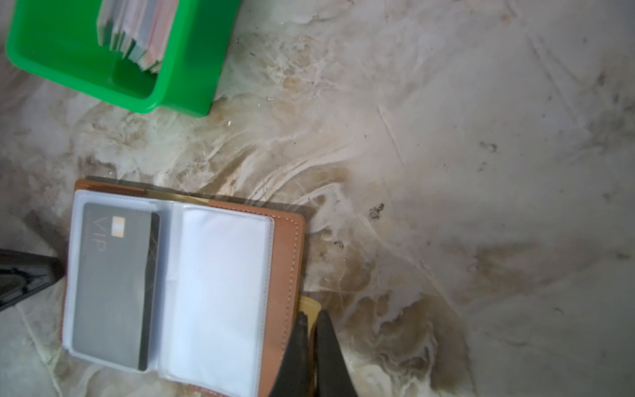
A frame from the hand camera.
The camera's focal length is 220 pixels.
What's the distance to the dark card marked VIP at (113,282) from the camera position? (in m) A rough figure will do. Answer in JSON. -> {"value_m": 0.13}
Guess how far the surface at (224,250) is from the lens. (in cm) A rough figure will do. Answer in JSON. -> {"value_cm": 12}
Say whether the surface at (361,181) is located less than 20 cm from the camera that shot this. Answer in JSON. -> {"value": true}
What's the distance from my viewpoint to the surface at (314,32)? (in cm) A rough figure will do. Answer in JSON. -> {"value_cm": 12}
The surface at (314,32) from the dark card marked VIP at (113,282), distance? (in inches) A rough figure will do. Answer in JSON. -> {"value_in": 7}
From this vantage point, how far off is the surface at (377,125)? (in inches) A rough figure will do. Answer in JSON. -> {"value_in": 5}
